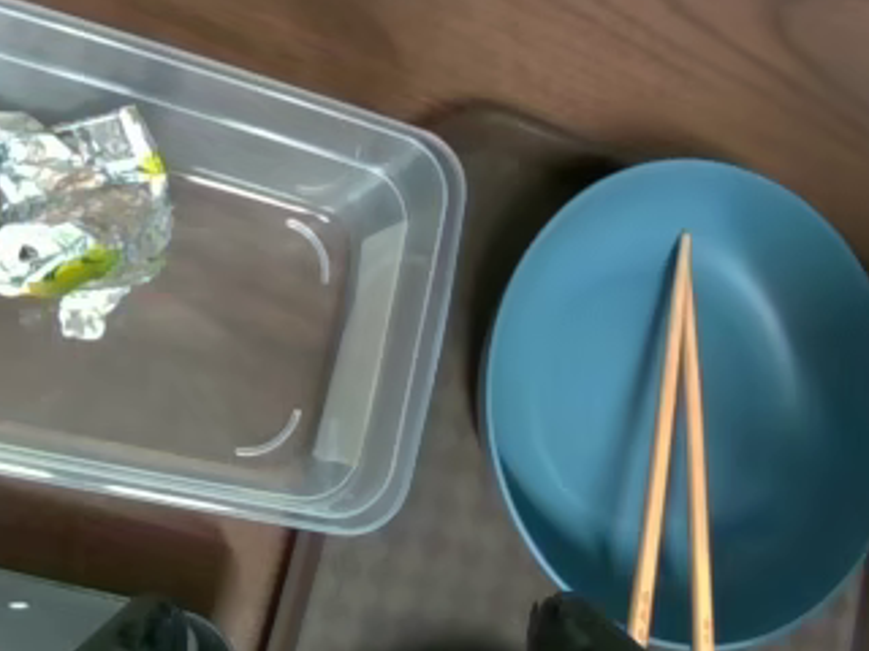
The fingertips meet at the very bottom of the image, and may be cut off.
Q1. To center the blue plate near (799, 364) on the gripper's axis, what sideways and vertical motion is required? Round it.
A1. It's 8 in to the right and 5 in down.

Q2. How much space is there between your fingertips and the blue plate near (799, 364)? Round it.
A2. Around 15 in to the blue plate near (799, 364).

